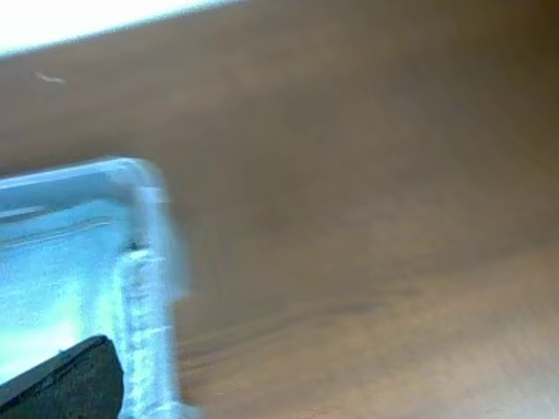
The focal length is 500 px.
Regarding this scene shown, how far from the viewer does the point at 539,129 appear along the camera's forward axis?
1.741 ft

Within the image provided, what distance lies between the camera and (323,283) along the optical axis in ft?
1.641

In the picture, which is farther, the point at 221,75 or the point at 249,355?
the point at 221,75

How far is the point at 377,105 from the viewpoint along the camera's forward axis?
0.565 meters

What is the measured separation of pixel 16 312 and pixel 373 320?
0.978ft

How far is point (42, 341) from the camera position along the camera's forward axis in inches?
16.18

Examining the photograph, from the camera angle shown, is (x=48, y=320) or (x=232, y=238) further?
(x=232, y=238)

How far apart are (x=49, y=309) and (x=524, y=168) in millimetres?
471

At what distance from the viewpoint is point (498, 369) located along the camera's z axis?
1.479 ft

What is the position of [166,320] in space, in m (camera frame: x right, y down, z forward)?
(-0.105, 0.105, 0.506)

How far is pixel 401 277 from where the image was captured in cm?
49.2

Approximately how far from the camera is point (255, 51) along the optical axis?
609 millimetres

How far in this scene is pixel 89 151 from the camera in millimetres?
583

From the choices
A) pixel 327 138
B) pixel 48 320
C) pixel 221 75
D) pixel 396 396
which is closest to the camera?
pixel 48 320

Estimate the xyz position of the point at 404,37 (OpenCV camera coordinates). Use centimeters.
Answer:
(15.6, -21.4, 59.5)

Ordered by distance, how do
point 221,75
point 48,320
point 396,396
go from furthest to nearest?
point 221,75 → point 396,396 → point 48,320

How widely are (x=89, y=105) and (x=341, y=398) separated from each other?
0.425 meters

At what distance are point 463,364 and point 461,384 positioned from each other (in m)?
0.018

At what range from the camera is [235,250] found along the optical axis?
523 mm

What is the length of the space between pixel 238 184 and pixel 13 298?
0.225 metres

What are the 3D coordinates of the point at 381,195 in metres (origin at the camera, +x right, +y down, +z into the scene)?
(0.110, -0.015, 0.525)

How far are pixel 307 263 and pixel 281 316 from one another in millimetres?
58

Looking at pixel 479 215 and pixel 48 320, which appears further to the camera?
pixel 479 215
